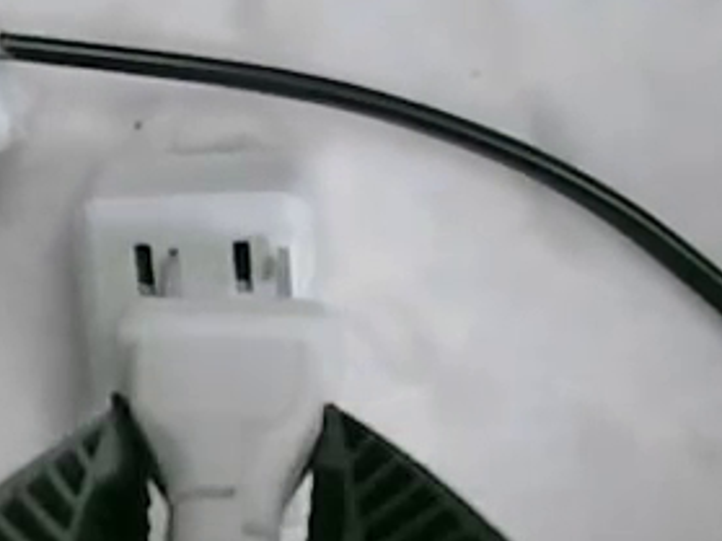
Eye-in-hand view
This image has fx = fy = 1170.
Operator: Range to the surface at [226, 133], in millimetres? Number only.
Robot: 153
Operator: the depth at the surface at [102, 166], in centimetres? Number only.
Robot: 15.2
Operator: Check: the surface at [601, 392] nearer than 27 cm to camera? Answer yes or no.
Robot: Yes
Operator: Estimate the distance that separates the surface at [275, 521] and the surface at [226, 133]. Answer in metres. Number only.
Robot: 0.056
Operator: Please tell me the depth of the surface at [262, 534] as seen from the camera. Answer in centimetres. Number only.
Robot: 11.7
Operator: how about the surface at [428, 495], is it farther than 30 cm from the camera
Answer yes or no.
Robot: No
